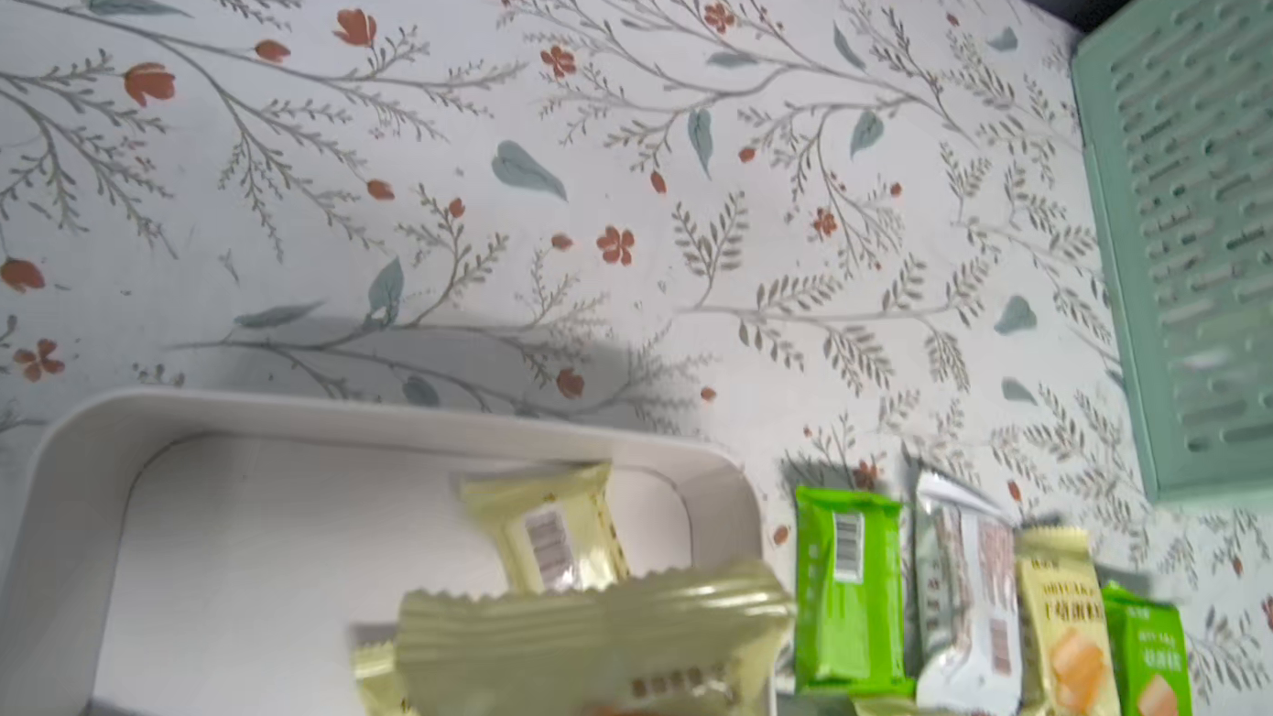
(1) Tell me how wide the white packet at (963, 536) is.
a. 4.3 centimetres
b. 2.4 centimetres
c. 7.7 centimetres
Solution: a
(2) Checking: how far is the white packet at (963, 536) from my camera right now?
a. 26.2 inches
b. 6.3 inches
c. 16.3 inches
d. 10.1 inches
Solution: d
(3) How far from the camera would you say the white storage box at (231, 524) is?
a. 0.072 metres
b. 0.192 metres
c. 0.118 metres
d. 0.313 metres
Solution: b
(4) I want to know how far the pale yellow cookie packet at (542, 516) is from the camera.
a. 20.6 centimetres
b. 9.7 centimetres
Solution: a
